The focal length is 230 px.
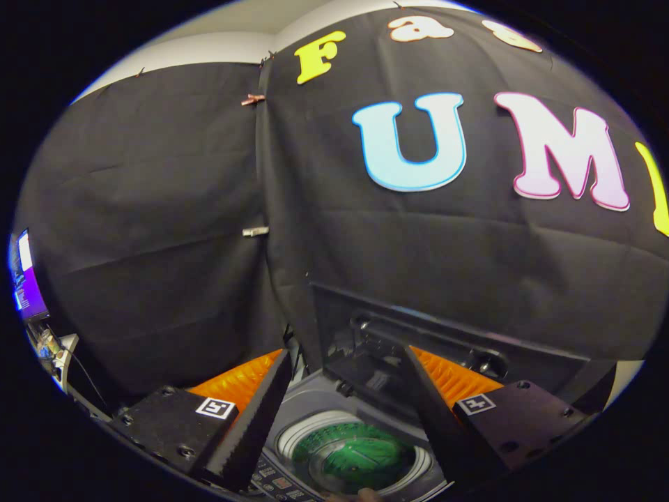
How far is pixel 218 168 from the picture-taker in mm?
791

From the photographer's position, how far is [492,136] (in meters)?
0.376

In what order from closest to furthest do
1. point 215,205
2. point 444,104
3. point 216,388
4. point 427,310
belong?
point 216,388
point 444,104
point 427,310
point 215,205

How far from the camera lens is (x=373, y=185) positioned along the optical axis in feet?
2.056

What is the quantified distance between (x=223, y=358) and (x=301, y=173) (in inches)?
40.32

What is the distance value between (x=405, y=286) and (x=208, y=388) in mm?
628

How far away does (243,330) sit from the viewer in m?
0.960

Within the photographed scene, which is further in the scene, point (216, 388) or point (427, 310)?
point (427, 310)

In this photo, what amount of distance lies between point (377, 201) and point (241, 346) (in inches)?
37.99

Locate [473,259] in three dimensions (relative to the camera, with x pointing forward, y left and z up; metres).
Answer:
(0.494, -0.345, -0.020)

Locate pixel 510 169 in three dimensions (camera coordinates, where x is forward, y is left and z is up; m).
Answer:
(0.375, -0.397, 0.224)

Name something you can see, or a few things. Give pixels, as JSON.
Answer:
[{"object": "grey top-load washing machine", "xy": [313, 408]}]

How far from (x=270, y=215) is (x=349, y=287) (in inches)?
18.62

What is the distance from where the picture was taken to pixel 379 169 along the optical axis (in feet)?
1.974

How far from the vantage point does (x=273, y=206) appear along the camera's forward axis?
90.4 cm

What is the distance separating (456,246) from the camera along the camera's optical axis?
0.518 meters

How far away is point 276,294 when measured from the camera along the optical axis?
99.6 cm

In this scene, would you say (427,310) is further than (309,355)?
No
